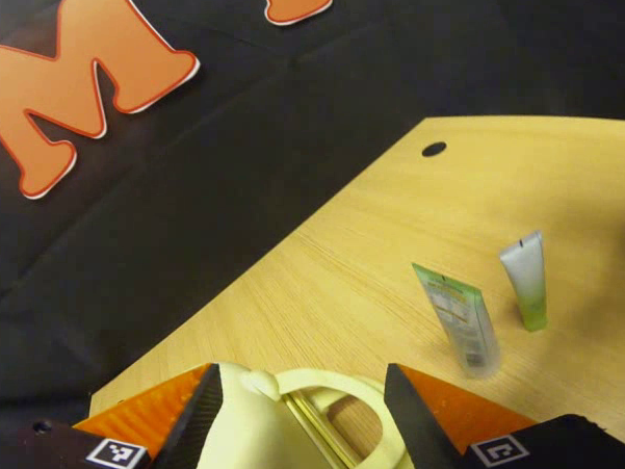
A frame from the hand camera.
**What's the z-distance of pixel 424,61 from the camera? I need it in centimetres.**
Around 64.1 cm.

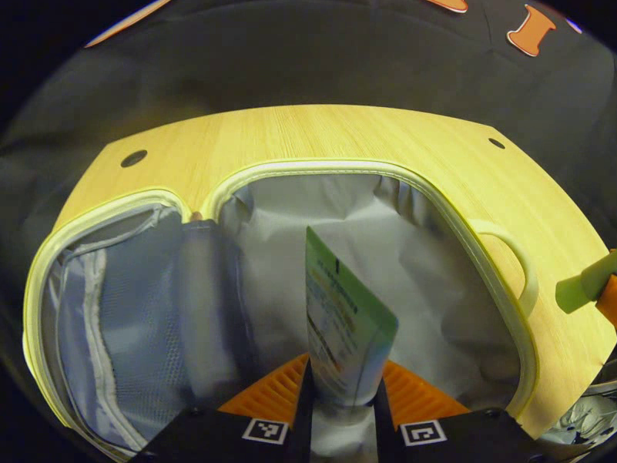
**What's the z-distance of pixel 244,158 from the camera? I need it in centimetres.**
Around 34.5 cm.

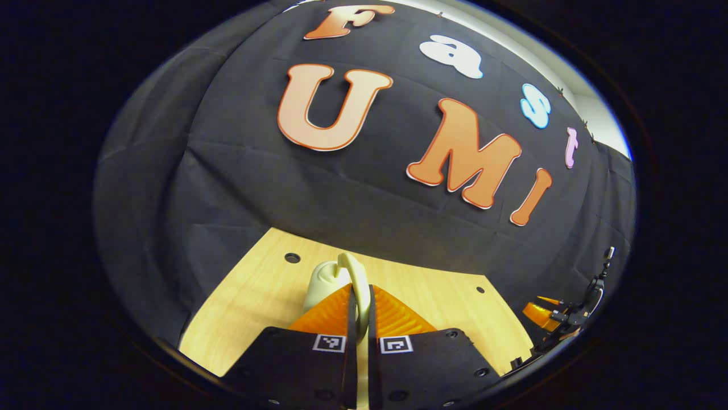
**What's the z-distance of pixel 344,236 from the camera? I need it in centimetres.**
Around 70.4 cm.

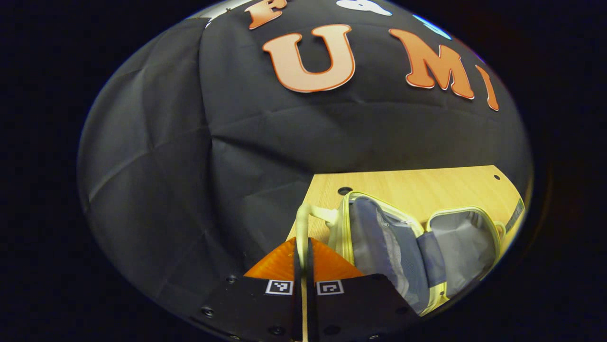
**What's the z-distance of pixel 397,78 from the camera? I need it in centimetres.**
Around 16.3 cm.

